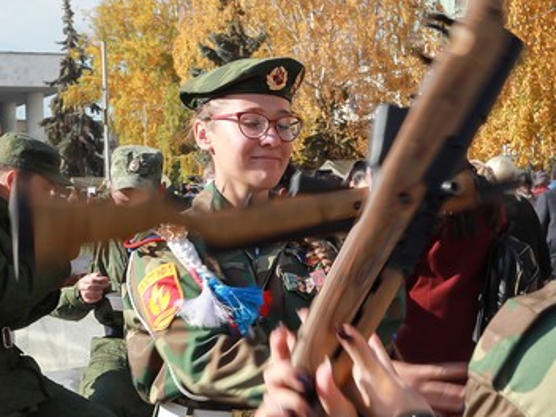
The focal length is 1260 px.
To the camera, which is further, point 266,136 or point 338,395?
point 266,136

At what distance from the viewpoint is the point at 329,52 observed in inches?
1370

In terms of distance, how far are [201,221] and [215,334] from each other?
4.98ft

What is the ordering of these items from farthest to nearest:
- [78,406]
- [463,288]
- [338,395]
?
[463,288], [78,406], [338,395]

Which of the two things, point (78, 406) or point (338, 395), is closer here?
point (338, 395)

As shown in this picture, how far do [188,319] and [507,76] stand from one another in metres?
1.66

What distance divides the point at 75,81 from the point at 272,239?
6809 cm

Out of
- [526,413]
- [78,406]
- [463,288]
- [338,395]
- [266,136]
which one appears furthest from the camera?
[463,288]

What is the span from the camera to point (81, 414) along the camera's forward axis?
17.6ft

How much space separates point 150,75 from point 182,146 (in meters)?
50.4

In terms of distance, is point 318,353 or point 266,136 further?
point 266,136

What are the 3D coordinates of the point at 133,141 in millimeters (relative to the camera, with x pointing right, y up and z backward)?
(-6209, 2859, -54350)

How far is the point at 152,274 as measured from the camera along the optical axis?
10.7 ft

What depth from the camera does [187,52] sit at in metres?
40.2

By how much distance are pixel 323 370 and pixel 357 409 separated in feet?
0.24

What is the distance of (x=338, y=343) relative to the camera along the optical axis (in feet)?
5.64

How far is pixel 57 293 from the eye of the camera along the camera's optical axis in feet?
18.0

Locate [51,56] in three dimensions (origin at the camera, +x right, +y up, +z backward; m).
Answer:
(-12.66, 8.47, -70.99)

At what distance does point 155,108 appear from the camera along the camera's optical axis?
2129 inches

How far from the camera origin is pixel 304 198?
5.84ft

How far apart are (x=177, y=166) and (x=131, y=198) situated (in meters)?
52.7

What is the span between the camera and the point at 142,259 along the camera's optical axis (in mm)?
3339

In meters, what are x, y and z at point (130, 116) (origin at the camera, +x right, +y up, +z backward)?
(-6.30, 3.91, -54.05)
